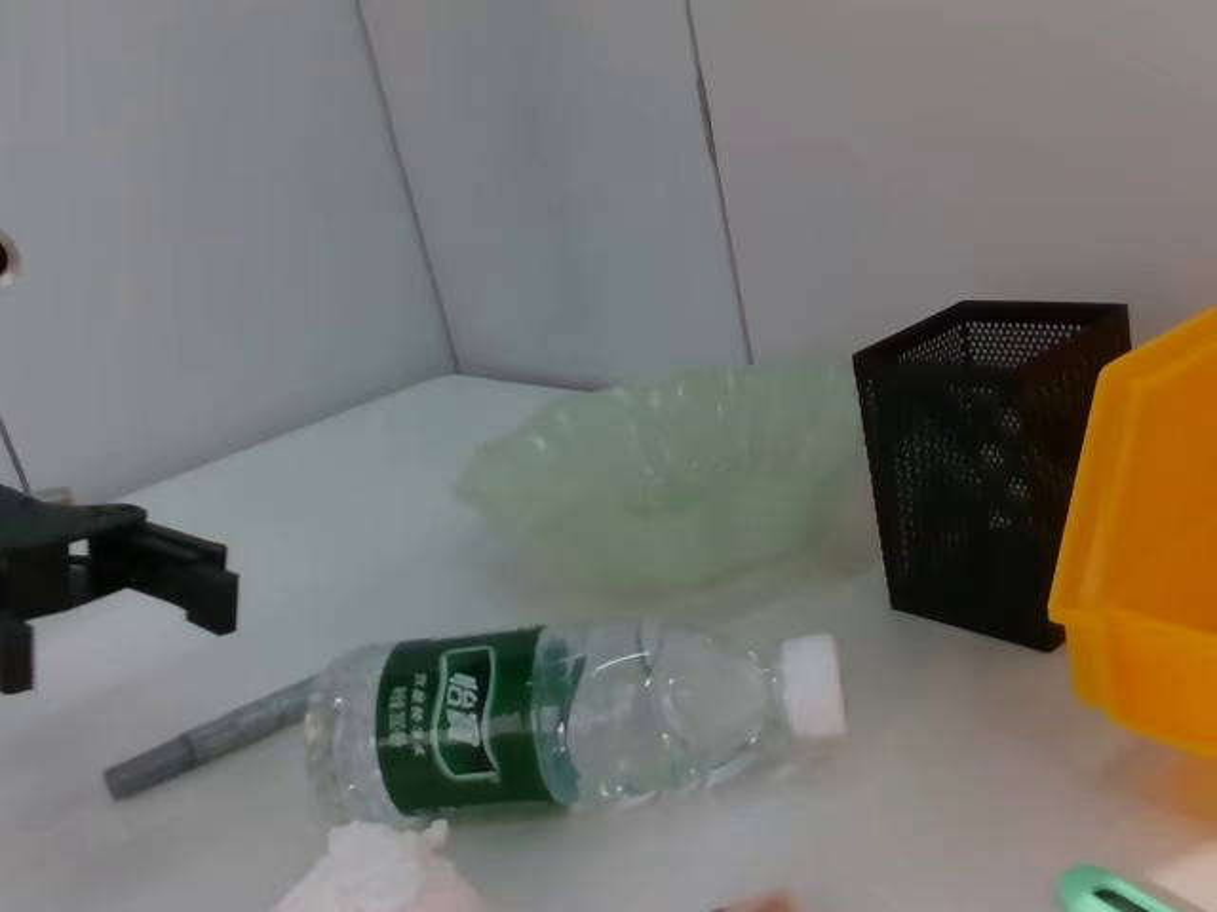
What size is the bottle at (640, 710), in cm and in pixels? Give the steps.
Physical size ≈ 17.5 cm
Opposite edges: (307, 739), (842, 693)
Size in pixels = √((842 − 307)² + (739 − 693)²) = 537 px
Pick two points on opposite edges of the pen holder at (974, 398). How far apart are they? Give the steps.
Physical size ≈ 12.9 cm
Opposite edges: (930, 618), (1004, 302)
Size in pixels = √((1004 − 930)² + (618 − 302)²) = 325 px
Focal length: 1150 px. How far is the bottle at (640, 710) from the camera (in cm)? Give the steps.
Depth = focal length × physical size ÷ size in pixels = 1150 × 17.5 ÷ 537 = 37.5 cm
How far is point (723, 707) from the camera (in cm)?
37.1
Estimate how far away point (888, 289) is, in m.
0.625
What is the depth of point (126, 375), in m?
0.885
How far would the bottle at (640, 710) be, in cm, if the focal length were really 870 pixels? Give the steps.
Depth = focal length × physical size ÷ size in pixels = 870 × 17.5 ÷ 537 = 28.4 cm
